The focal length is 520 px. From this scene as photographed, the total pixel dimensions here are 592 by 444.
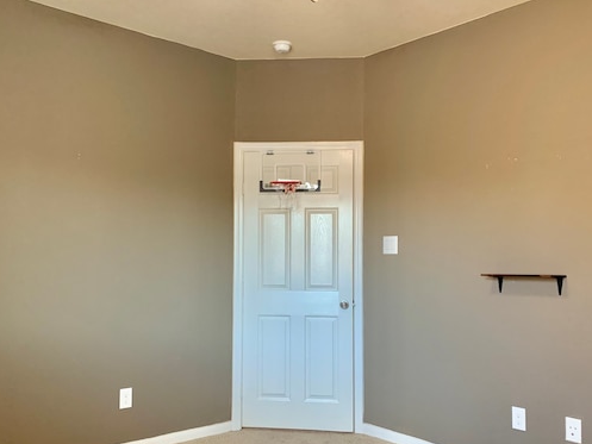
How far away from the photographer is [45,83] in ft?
10.0

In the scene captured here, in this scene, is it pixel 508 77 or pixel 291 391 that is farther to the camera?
pixel 291 391

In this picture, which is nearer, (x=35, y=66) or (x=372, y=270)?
(x=35, y=66)

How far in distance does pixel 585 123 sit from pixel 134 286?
2721 mm

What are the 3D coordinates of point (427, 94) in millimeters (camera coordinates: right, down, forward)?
(837, -811, 3377)

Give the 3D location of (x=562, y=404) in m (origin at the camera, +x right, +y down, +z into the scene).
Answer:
(1.38, 0.94, 2.65)

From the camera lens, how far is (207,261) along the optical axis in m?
3.62

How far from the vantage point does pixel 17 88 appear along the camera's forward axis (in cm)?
296

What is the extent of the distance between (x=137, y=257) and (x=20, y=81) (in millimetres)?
1191

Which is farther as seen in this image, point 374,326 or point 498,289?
point 374,326

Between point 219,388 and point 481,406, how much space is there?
1.73m

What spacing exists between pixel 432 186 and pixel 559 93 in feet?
2.86

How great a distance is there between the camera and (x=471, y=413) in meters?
3.03

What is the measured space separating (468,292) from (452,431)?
85 cm

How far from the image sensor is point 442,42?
10.9ft

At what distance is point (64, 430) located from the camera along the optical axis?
298 cm

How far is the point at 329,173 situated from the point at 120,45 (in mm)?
1578

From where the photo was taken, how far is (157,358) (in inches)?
132

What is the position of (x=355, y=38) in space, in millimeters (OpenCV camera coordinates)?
(385, -1181, 3436)

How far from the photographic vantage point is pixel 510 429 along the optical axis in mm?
2845

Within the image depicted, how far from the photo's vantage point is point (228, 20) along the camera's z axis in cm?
320
